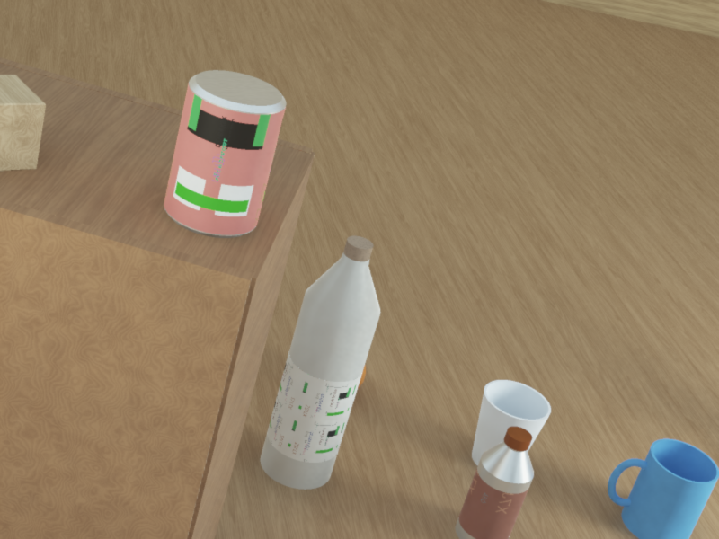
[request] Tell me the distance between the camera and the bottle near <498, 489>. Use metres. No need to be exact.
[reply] About 1.4 m.
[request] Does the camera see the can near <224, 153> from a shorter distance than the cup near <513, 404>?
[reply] Yes.
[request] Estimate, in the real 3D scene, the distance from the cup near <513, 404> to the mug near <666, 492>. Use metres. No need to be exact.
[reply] About 0.2 m.
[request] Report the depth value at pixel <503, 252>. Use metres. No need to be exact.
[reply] About 2.2 m.
